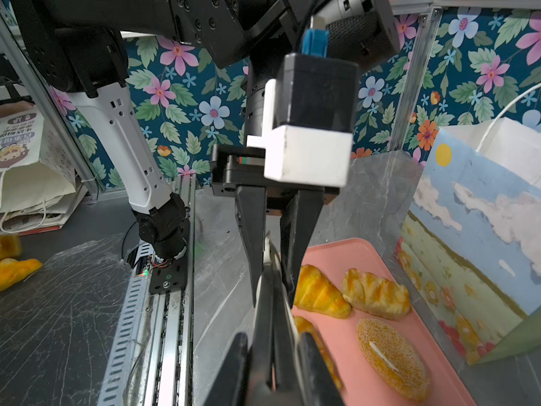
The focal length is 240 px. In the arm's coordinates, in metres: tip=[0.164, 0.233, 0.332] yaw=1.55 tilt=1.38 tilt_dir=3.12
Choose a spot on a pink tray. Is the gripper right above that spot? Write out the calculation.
Pink tray: pixel (376, 405)
Going straight down, the gripper lands at: (269, 344)
Error right in the image ≈ 0.139 m
Error up in the image ≈ 0.062 m (measured parallel to the ground, though from here the point appears below the landing spot)
Image right, in the arm's axes = (cos(yaw), sin(yaw)) = (cos(1.55), sin(1.55)) = (0.021, 1.000)
Image up, in the arm's axes = (-sin(yaw), cos(yaw)) = (-1.000, 0.021)
Move = error right × image right + error up × image up = 0.139 × (0.021, 1.000) + 0.062 × (-1.000, 0.021) = (-0.059, 0.140) m
Target = tip + move = (0.164, 0.233) + (-0.059, 0.140) = (0.105, 0.373) m
Distance to move = √((-0.059)² + 0.140²) = 0.152 m
Lined up (within 0.02 m)? 0.152 ≥ 0.02, so no
